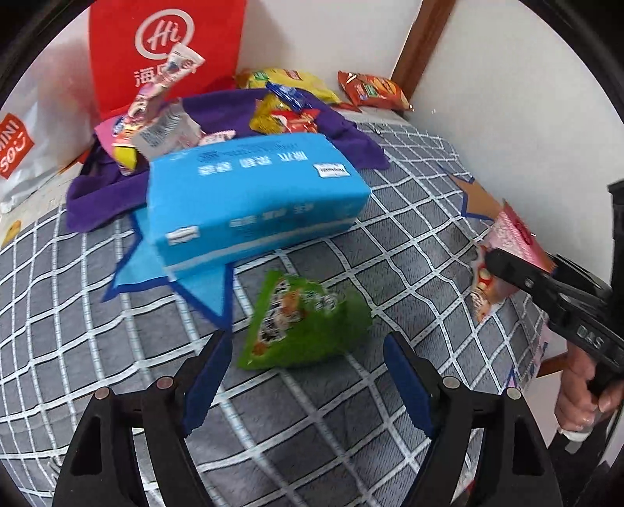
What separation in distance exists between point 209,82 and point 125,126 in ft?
0.613

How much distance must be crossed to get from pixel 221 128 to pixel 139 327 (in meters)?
0.267

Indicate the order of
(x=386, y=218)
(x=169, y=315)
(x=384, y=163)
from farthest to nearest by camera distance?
(x=384, y=163) > (x=386, y=218) > (x=169, y=315)

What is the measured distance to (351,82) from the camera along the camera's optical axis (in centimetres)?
40.8

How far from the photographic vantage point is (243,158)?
151 millimetres

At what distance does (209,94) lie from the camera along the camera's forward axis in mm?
269

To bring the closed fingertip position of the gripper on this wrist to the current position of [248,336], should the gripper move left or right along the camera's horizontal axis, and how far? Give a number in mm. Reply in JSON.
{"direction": "left", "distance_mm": 36}

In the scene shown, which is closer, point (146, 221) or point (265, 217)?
point (265, 217)

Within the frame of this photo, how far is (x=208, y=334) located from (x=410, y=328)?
145 mm

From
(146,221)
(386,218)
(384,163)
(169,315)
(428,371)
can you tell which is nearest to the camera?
(428,371)

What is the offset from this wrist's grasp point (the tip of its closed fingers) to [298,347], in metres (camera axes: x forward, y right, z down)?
(-0.003, -0.004, 0.007)

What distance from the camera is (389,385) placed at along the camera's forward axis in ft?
0.470

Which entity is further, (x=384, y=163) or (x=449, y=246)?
(x=384, y=163)

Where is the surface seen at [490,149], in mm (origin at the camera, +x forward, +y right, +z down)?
(378, 422, -280)

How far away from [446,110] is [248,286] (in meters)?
0.633

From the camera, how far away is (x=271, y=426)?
4.63 inches

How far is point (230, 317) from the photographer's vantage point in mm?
155

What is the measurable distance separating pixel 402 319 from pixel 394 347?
0.084 metres

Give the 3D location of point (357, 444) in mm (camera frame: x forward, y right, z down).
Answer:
(124, 32, 112)

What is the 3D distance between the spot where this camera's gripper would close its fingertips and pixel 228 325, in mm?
57

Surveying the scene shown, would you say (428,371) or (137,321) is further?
(137,321)

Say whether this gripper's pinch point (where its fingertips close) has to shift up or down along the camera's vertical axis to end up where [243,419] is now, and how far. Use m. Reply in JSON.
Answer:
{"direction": "down", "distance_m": 0.052}

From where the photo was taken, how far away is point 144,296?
0.479 ft

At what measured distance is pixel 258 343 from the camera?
0.436 feet

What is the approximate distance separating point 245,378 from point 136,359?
0.253 feet

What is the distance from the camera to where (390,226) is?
23.1 centimetres

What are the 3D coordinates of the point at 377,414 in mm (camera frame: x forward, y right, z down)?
(134, 47, 95)
